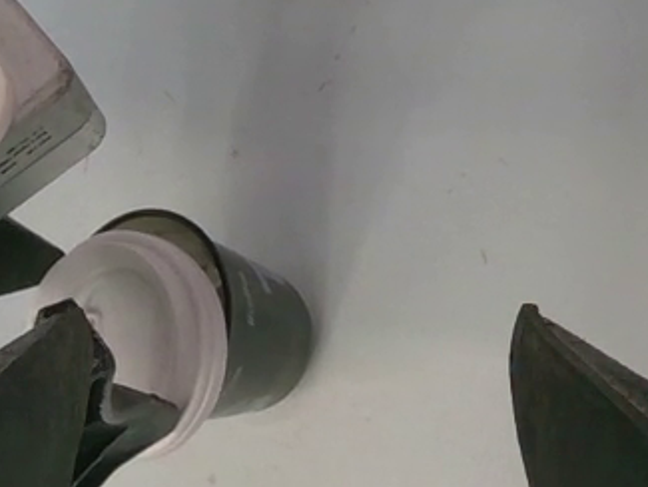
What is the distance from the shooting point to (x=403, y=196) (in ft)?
1.280

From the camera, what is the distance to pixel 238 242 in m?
0.431

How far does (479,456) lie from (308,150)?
164 mm

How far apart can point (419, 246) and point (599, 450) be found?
0.910 ft

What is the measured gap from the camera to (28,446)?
116mm

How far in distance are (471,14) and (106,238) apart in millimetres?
190

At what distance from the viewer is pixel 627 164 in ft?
1.127

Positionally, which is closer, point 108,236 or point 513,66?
point 108,236

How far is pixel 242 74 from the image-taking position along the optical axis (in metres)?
0.448

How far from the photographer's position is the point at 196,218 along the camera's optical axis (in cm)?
44.6

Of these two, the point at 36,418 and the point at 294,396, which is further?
the point at 294,396

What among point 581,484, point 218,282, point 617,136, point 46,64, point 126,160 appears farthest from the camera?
point 126,160

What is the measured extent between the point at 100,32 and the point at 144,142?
0.084 meters

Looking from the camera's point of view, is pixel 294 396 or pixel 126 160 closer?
pixel 294 396

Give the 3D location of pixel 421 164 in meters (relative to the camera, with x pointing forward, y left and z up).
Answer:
(0.388, -0.043, 0.036)

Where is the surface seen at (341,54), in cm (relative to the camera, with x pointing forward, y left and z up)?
(41.9, -0.8, 9.2)

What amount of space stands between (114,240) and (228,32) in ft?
0.563

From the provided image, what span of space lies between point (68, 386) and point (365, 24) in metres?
0.313

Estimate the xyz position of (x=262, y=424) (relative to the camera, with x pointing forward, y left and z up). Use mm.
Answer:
(406, 30, -85)

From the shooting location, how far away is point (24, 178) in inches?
7.07

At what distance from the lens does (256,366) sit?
345mm

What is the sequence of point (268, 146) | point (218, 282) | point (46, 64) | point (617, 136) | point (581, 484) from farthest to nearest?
point (268, 146) → point (617, 136) → point (218, 282) → point (46, 64) → point (581, 484)

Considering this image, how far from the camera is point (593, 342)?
13.35 inches
